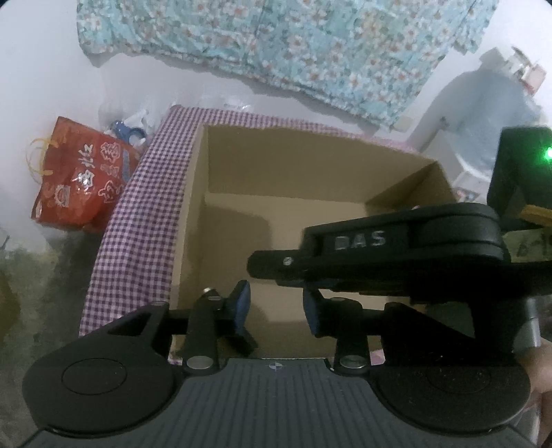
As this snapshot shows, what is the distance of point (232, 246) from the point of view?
0.970 feet

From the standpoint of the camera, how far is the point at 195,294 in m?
0.23

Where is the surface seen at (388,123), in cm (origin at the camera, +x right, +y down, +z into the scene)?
(43.9, -40.6, 89.1)

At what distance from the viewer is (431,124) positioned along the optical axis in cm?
88.7

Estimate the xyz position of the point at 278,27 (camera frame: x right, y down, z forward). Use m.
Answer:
(0.005, -0.599, 0.608)

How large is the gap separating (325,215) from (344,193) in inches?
1.66

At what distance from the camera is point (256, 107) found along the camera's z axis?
2.922ft

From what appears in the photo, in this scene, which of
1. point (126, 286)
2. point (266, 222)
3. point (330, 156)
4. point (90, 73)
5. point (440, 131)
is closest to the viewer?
point (126, 286)

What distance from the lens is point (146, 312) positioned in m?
0.09

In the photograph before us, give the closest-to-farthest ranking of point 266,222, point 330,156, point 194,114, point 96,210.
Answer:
1. point 330,156
2. point 266,222
3. point 194,114
4. point 96,210

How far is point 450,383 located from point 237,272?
25.0cm

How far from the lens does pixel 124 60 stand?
2.175 feet

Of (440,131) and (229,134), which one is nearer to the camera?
(229,134)

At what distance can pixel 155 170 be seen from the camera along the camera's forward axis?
335mm

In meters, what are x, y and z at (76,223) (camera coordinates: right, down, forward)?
(-0.526, -0.009, 0.531)

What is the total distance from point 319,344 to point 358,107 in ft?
2.82

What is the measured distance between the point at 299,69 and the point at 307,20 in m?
0.18

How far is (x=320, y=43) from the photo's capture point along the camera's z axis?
65.0 centimetres

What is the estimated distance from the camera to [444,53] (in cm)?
59.8

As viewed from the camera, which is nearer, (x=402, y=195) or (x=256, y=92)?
(x=402, y=195)

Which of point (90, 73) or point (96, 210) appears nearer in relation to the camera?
point (96, 210)

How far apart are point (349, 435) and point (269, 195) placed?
0.32 meters

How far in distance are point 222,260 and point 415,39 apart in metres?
0.88
